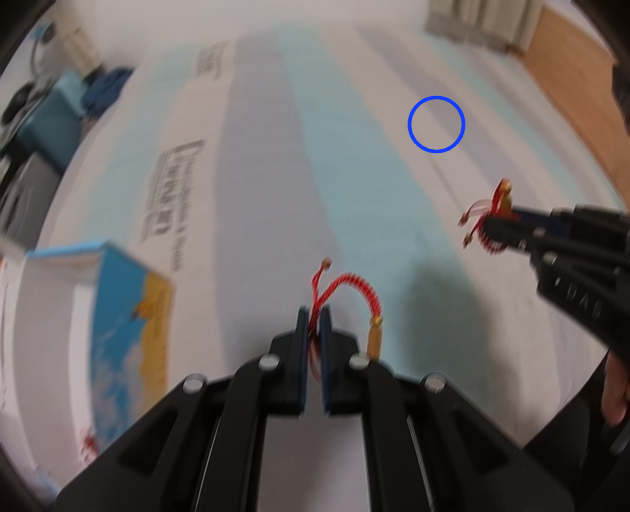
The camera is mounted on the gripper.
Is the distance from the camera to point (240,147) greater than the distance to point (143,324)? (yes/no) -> yes
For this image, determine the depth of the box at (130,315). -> approx. 0.167 m
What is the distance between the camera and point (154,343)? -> approx. 0.198 m
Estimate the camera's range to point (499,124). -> approx. 0.414 m
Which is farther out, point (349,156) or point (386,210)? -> point (349,156)
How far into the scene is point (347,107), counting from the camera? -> approx. 0.404 m
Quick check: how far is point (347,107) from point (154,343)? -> approx. 0.491 m
